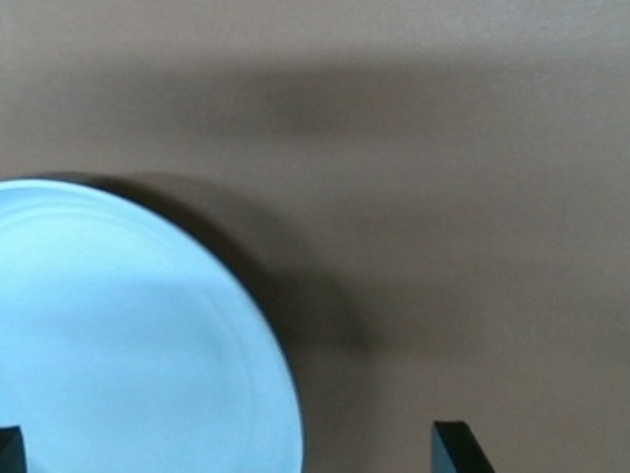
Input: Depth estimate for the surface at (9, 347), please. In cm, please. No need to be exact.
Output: 31 centimeters.
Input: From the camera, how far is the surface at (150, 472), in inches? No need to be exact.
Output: 12 inches.
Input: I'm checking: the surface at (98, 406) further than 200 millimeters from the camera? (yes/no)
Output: Yes.
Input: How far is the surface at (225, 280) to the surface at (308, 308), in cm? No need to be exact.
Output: 4 centimeters.
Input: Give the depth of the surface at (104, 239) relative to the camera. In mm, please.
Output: 282 millimeters.
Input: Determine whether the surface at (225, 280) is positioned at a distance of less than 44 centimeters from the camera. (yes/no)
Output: Yes.
